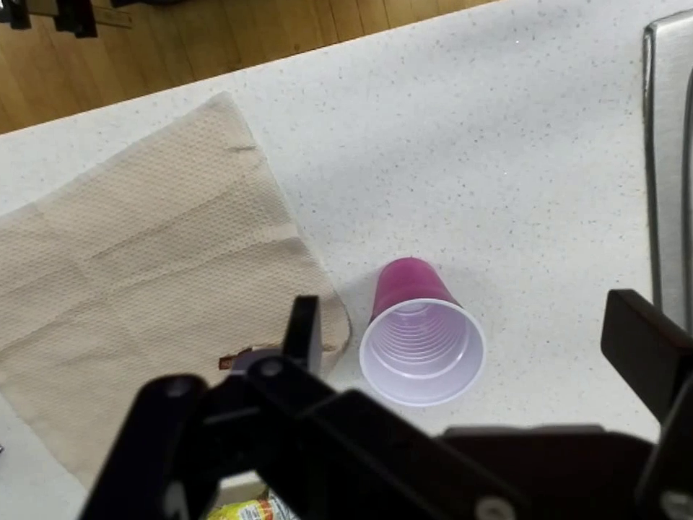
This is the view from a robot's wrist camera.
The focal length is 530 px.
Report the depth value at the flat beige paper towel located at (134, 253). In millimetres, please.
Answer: 481
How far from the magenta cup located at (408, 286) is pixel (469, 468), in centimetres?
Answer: 32.6
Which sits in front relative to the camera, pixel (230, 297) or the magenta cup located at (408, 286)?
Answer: magenta cup located at (408, 286)
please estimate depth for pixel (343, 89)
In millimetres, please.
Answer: 426
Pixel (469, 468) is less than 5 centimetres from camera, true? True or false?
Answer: False.
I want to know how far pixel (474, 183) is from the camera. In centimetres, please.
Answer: 45.5
